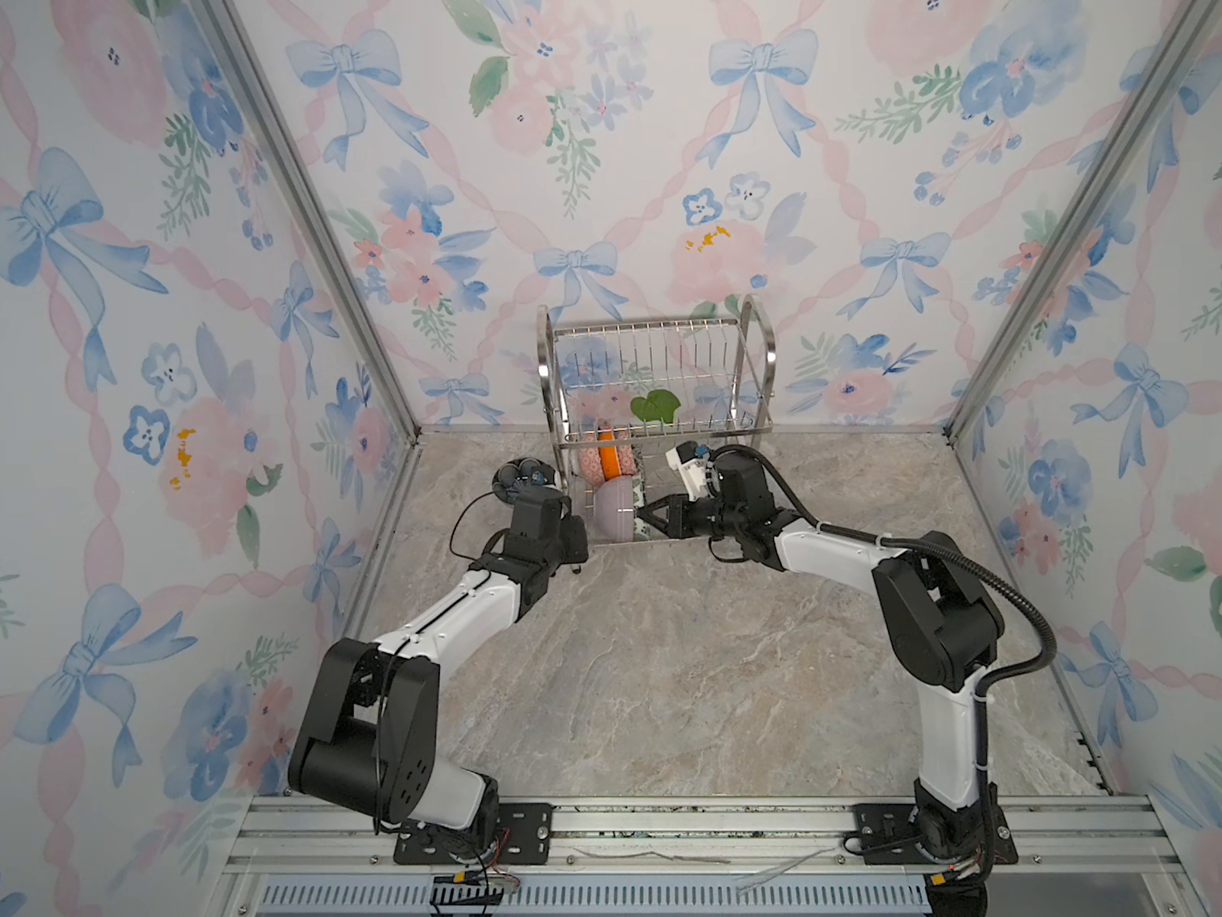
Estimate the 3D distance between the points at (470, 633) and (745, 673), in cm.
49.9
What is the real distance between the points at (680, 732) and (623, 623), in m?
0.195
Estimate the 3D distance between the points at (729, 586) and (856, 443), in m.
0.457
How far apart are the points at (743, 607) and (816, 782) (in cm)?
28.0
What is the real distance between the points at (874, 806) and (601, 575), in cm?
53.5
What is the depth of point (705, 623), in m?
0.953
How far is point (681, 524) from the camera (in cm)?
84.0
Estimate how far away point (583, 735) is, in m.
0.839
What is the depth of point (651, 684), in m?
0.887
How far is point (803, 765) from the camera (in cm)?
81.3
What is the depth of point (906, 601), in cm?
53.9
